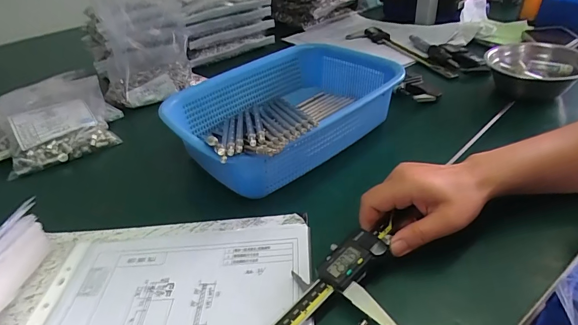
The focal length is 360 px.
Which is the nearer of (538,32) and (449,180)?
(449,180)

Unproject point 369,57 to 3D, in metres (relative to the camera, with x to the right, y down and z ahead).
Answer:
(0.111, -0.146, 0.506)

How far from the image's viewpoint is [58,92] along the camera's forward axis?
54.4 cm

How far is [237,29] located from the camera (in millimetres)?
690

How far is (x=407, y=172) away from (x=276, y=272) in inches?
5.69

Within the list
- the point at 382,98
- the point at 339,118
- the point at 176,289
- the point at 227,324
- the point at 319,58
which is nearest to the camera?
the point at 227,324

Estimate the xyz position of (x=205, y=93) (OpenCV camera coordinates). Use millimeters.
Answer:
(-112, -92, 488)

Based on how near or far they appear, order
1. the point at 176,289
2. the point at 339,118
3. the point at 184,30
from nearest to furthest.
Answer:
the point at 176,289 → the point at 339,118 → the point at 184,30

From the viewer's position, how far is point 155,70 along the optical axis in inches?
24.83

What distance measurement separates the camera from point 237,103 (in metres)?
0.528

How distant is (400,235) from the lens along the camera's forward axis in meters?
0.305

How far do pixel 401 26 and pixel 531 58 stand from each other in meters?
0.281

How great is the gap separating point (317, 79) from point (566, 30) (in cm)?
46.5

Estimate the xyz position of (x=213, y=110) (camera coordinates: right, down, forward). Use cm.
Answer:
(-10.5, -7.2, 50.8)

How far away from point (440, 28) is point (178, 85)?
19.59 inches

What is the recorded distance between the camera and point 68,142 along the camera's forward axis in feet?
1.615

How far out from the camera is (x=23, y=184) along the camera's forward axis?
487mm

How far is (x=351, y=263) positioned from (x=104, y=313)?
0.684 ft

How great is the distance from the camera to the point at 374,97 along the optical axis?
0.419m

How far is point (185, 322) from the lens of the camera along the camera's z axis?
0.289 metres

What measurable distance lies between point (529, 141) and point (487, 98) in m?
0.239

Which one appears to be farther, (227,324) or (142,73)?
(142,73)

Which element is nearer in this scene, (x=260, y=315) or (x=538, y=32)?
(x=260, y=315)
